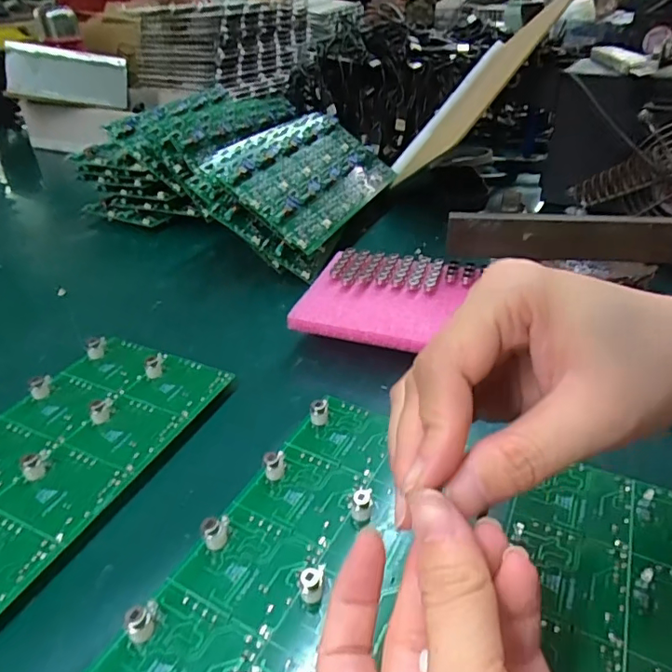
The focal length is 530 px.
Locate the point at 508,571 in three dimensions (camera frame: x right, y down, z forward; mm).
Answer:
(46, 63, 141)

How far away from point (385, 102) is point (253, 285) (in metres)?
0.326

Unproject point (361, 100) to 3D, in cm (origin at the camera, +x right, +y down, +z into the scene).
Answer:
(3.3, -30.1, 67.6)

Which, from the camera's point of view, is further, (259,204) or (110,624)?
(259,204)

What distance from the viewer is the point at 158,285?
459mm

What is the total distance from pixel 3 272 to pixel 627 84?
1.978 feet

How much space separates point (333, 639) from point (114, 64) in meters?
0.803

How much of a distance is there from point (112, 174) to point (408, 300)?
0.364 meters

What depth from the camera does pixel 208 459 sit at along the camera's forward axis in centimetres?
30.6

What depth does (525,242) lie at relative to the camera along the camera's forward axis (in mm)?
395

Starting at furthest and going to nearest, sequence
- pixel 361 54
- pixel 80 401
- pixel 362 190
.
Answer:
1. pixel 361 54
2. pixel 362 190
3. pixel 80 401

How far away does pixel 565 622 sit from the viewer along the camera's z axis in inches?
8.38

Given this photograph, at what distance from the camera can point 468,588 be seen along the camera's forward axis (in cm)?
13.4

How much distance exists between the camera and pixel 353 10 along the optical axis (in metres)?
1.359

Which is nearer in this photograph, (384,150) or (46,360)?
(46,360)

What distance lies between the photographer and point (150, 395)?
0.331 metres

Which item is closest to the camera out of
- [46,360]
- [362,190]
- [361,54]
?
[46,360]

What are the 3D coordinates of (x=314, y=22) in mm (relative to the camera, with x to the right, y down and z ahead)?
(-53, -762, 1286)

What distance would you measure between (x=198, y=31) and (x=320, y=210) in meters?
0.470

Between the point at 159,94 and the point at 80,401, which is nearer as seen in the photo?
the point at 80,401

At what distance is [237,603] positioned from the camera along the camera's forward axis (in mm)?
221

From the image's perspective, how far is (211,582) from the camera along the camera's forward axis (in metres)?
0.228

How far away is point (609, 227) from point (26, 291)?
471 millimetres
